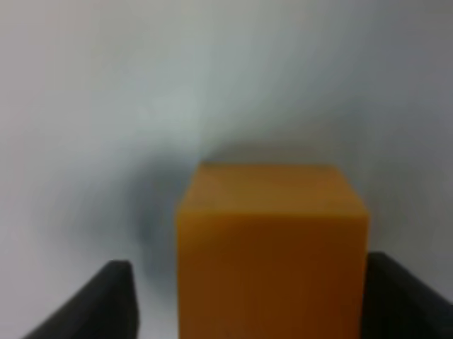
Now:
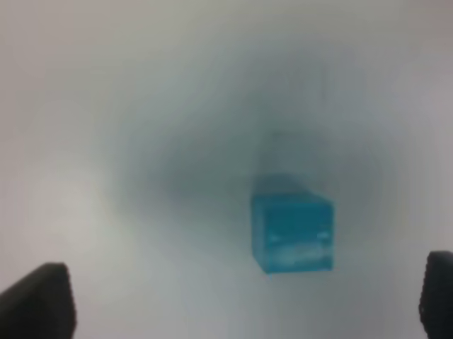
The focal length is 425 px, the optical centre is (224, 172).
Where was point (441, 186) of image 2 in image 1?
out of view
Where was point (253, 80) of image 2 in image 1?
[164, 205]
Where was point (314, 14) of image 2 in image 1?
[285, 53]
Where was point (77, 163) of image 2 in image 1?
out of view
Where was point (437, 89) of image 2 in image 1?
out of view
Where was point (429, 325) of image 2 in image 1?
on the gripper
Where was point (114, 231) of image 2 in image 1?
out of view
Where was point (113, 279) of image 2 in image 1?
out of view
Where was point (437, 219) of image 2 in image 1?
out of view
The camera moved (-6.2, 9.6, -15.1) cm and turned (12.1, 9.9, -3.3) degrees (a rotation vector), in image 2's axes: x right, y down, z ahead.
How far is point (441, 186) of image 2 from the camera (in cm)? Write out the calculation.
In image 1: out of view, so can't triangulate
Estimated depth ≈ 29.4 cm
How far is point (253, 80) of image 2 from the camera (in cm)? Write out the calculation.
In image 1: (164, 205)
Lens distortion: small
Without the rotation = (164, 205) rotated by (-12.1, -9.9, 3.3) degrees = (77, 296)
Parallax in y = 296 - 80 = 216 px
Pixels from centre = 296 - 172 = 124 px
Depth = (focal length * move down - pixels from centre * move ahead) / parallax = (425 * 9.6 - 124 * (-15.1)) / 216 = (4080 - (-1872.4)) / 216 = 5952.4 / 216 = 27.6 cm
